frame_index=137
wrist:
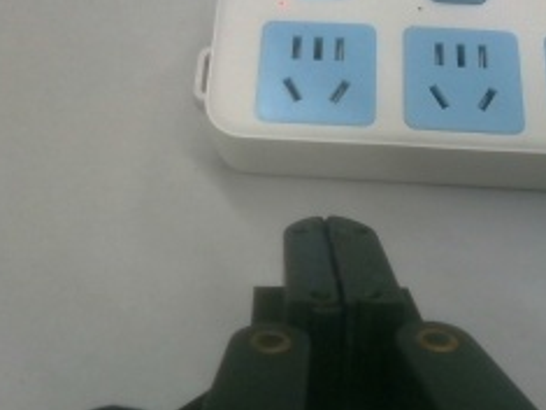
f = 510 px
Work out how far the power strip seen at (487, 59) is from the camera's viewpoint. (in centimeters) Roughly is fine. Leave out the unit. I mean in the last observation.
15

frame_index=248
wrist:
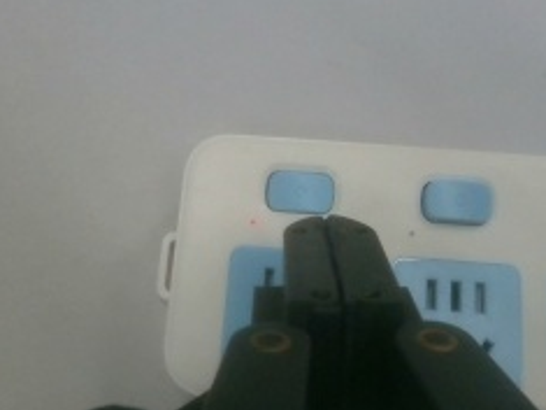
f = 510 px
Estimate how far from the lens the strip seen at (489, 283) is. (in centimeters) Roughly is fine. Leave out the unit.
13

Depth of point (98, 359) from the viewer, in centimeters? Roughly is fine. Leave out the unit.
16

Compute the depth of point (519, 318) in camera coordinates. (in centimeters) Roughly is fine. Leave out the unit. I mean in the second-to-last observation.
15

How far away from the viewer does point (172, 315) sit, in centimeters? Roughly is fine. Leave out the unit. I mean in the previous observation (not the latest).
16

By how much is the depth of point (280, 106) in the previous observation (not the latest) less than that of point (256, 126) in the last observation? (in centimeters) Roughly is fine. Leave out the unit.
3

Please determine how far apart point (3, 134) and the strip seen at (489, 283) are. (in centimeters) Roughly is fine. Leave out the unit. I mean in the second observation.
16

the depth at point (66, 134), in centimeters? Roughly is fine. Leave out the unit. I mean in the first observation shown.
18

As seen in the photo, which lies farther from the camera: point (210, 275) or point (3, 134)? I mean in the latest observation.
point (3, 134)

